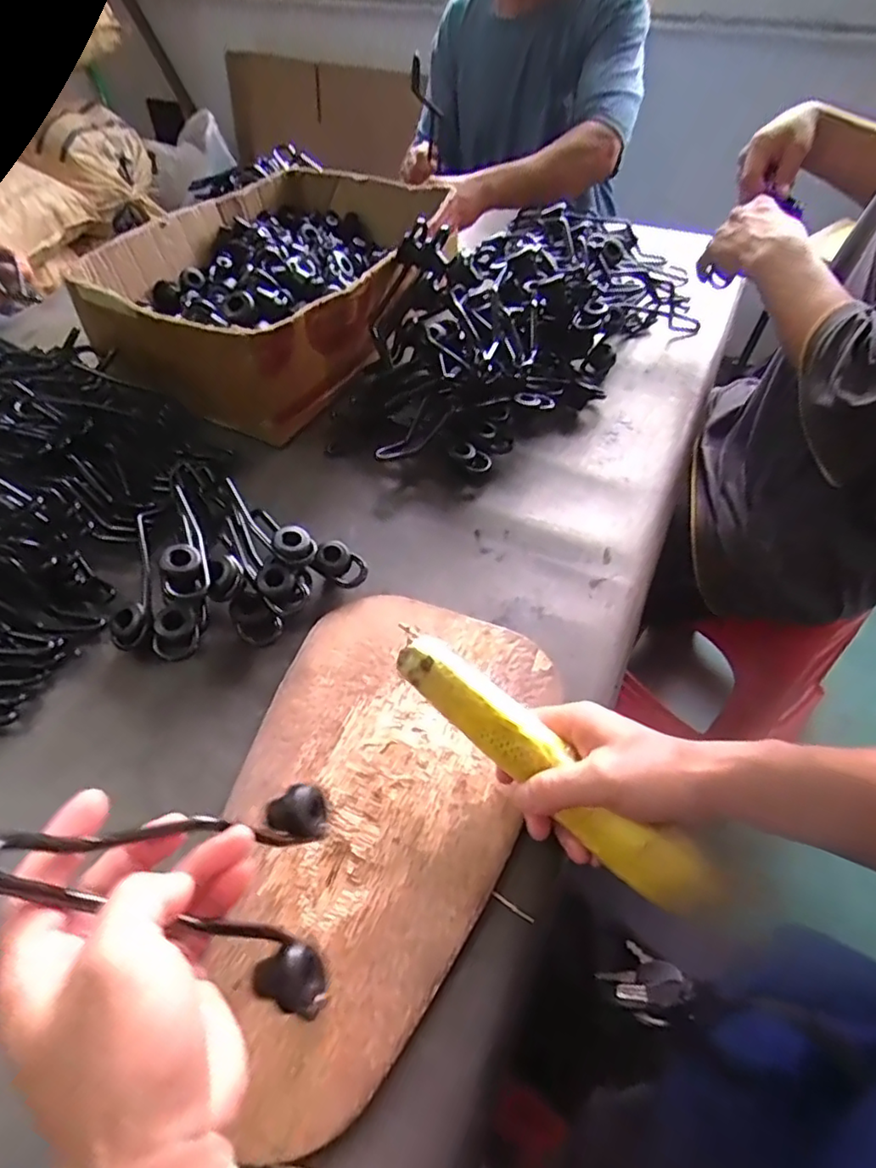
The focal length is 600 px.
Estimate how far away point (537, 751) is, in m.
0.364
